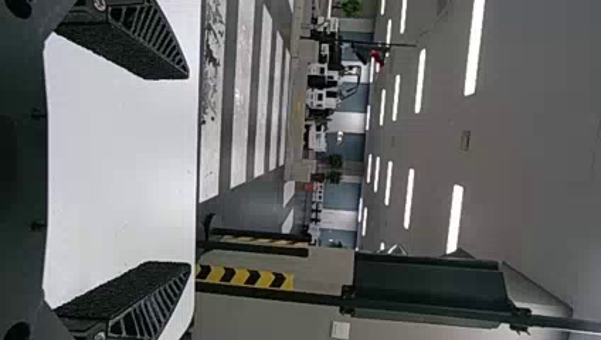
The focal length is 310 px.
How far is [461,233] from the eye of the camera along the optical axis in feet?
12.451

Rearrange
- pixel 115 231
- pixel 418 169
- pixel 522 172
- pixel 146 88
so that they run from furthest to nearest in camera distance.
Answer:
pixel 418 169 > pixel 522 172 > pixel 146 88 > pixel 115 231

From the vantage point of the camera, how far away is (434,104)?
17.255 ft

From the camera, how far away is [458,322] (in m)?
1.504

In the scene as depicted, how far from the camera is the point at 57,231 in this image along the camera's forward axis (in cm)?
30.8

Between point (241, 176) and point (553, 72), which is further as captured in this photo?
point (241, 176)

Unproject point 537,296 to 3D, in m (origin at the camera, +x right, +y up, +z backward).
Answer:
(1.669, -0.921, -2.189)

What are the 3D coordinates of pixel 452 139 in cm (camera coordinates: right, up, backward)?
(207.7, 41.1, -432.1)

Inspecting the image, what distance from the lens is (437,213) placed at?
472.0 cm

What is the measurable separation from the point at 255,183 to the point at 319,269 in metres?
2.010

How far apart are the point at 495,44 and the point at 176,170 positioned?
3878 mm

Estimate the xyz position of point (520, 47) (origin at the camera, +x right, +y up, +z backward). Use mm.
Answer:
(2037, 1148, -2883)

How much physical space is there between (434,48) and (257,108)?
3.604 meters

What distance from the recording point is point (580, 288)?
2.015 metres

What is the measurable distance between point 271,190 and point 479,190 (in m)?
3.235

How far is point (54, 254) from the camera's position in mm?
306

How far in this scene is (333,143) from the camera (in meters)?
11.728

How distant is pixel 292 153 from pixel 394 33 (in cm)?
481.7

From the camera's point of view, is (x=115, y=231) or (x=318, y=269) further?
(x=318, y=269)

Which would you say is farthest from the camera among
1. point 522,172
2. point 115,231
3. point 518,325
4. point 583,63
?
point 522,172

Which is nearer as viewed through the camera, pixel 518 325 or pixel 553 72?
pixel 518 325

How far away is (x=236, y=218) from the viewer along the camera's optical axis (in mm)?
3441

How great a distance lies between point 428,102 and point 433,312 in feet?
15.952
